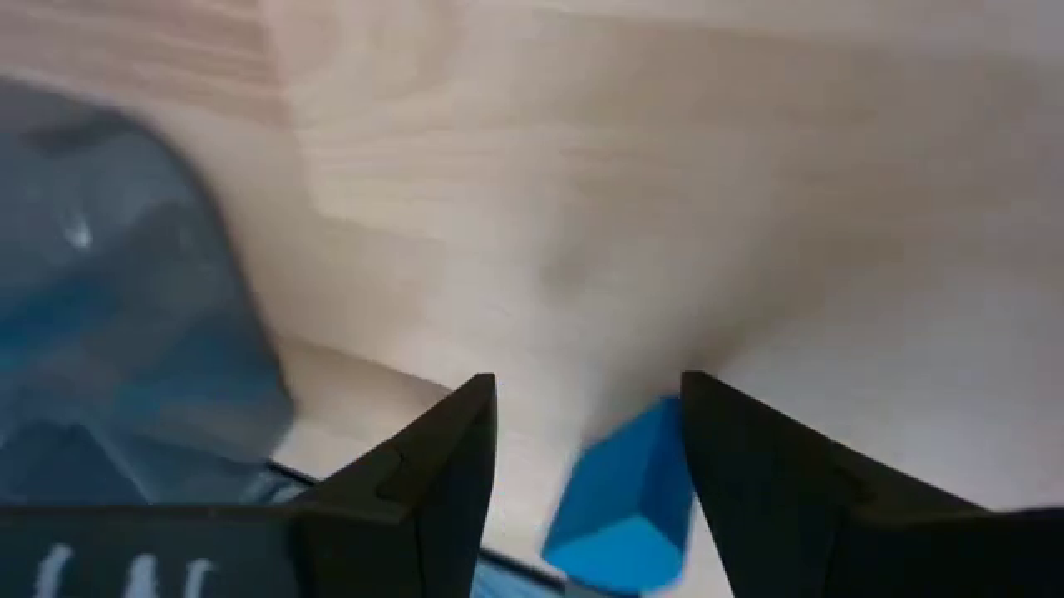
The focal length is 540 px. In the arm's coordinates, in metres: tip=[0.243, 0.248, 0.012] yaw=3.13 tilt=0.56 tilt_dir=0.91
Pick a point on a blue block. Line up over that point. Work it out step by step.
Blue block: pixel (624, 497)
Going straight down, the gripper lands at: (597, 361)
Error right in the image ≈ 0.013 m
Error up in the image ≈ -0.008 m
Image right, in the arm's axes = (cos(yaw), sin(yaw)) = (cos(3.13), sin(3.13)) = (-1.000, 0.012)
Image up, in the arm's axes = (-sin(yaw), cos(yaw)) = (-0.012, -1.000)
Move = error right × image right + error up × image up = 0.013 × (-1.000, 0.012) + (-0.008) × (-0.012, -1.000) = (-0.013, 0.008) m
New position = tip + move = (0.243, 0.248) + (-0.013, 0.008) = (0.230, 0.256) m
Distance to move = √((-0.013)² + 0.008²) = 0.015 m
Lined up to begin with (within 0.02 m)? 0.015 < 0.02, so yes
